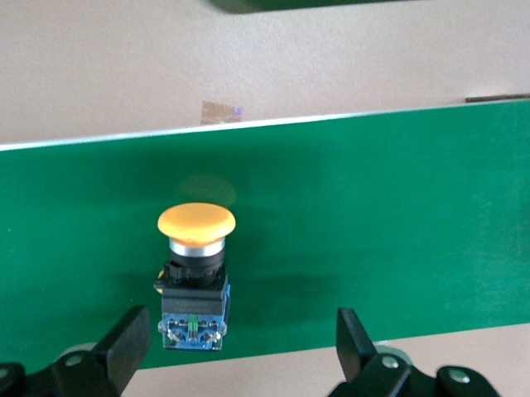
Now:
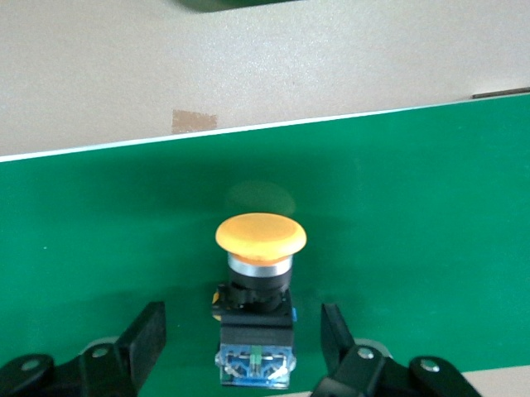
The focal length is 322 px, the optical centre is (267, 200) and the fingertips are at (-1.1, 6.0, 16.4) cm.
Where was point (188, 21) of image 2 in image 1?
[220, 22]
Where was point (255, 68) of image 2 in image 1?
[278, 66]
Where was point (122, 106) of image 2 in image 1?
[156, 96]
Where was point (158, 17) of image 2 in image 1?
[193, 17]
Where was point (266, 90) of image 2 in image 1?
[287, 87]
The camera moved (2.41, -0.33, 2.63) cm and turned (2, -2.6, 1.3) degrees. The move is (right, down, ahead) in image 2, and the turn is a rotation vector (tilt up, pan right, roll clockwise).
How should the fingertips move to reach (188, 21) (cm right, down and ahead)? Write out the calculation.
Same point in image 1: (220, 22)
Lens distortion: small
Without the rotation = (220, 22) rotated by (-2, 2.6, -1.3) degrees = (232, 38)
Shift in x = 232 − 188 = 44 px
Pixels from centre = 232 − 267 = -35 px
Depth = (focal length × move right − pixels from centre × move ahead) / shift = (322 × 2.41 − (-35) × 2.63) / 44 = (776.02 − (-92.05)) / 44 = 868.07 / 44 = 19.7 cm
Right of the camera ≈ -4.9 cm
Down from the camera ≈ -11.1 cm
From the fingertips = (right, down, depth) − fingertips = (-4.9, -11.1, 19.7) − (-1.1, 6.0, 16.4) = (-3.8, -17.1, 3.3) cm
Between the fingers? no
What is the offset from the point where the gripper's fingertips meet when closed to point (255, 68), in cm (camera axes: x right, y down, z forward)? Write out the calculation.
Same point in image 1: (278, 66)
Lens distortion: small
Without the rotation = (278, 66) rotated by (-2, 2.6, -1.3) degrees = (290, 78)
Shift in x = 290 − 255 = 35 px
Pixels from centre = 290 − 267 = 23 px
Depth = (focal length × move right − pixels from centre × move ahead) / shift = (322 × 2.41 − 23 × 2.63) / 35 = (776.02 − 60.49) / 35 = 715.53 / 35 = 20.4 cm
Right of the camera = (x − centre x) × depth / focal length = (255 − 267) × 20.4 / 322 = -0.8 cm
Down from the camera = (y − centre y) × depth / focal length = (68 − 200) × 20.4 / 322 = -8.4 cm
From the fingertips = (right, down, depth) − fingertips = (-0.8, -8.4, 20.4) − (-1.1, 6.0, 16.4) = (0.3, -14.4, 4.0) cm
Between the fingers? no
